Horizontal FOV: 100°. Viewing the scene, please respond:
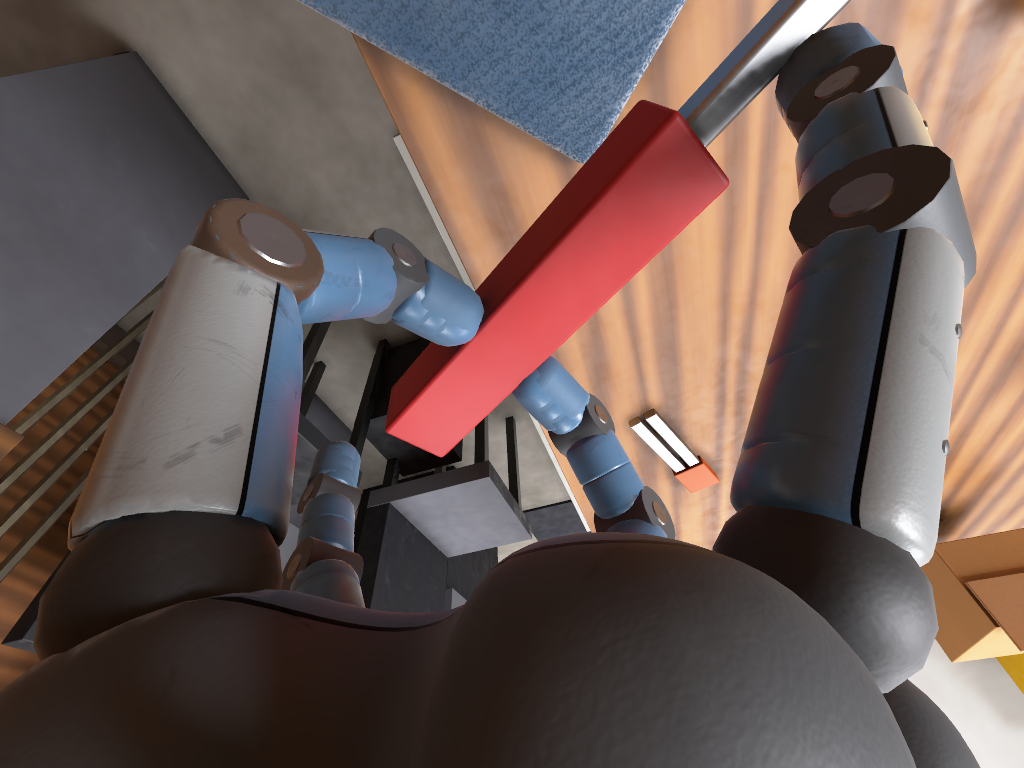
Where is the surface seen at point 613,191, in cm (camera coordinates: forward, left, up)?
(11.9, -2.8, 5.3)

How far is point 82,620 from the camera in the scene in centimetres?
4.3

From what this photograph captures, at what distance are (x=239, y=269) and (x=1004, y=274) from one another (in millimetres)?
737

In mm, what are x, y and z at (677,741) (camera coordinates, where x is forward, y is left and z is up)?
(25, -10, -21)

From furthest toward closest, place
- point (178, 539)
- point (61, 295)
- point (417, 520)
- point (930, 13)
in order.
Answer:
1. point (417, 520)
2. point (61, 295)
3. point (930, 13)
4. point (178, 539)

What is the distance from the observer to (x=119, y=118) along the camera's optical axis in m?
0.883

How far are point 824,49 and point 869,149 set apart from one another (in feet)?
0.150

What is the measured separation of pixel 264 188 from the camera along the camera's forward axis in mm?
1183

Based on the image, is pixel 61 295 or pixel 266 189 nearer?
pixel 61 295

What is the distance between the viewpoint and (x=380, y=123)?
1.091m

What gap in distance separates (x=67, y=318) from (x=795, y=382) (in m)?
0.988

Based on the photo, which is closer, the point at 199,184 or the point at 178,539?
the point at 178,539

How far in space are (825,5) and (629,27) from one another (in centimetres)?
25.6

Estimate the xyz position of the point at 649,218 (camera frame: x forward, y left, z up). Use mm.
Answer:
(124, -40, 48)

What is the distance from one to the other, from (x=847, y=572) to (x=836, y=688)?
0.89 inches

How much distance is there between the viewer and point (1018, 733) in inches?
124.98

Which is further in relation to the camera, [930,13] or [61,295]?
[61,295]

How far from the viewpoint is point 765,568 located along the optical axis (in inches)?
2.02

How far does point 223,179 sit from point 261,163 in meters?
0.103

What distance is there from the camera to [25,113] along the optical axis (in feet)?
2.356

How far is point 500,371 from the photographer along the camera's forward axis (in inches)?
6.05

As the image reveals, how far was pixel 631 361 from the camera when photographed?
0.548 m

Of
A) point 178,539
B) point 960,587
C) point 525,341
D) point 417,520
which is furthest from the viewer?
point 417,520
